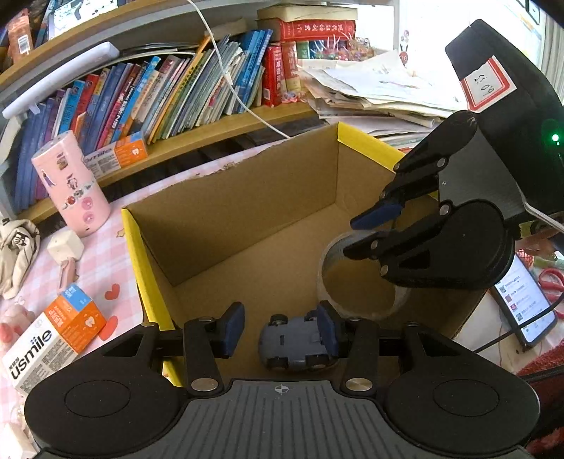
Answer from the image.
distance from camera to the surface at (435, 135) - 16 centimeters.
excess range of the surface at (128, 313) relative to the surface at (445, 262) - 15 centimeters.
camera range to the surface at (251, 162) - 24 centimeters.
